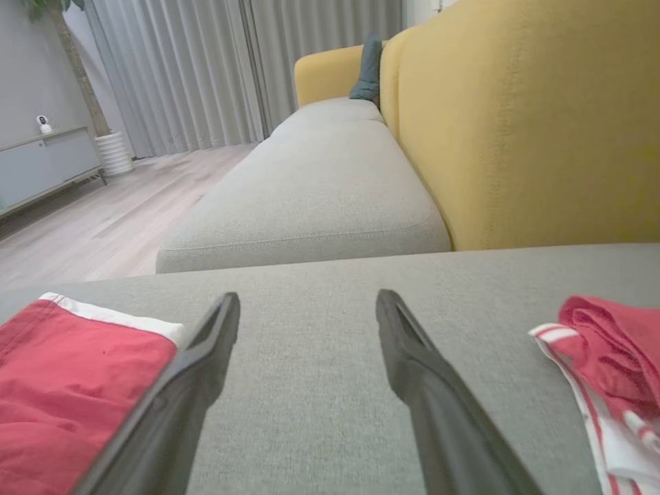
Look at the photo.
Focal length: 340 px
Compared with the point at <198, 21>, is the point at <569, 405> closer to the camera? yes
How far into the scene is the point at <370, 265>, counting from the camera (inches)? 15.9 inches
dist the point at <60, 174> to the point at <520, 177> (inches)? 117.7 inches
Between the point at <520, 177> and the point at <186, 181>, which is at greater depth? the point at <186, 181>
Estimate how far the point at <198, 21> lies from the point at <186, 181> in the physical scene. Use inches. 71.7 inches
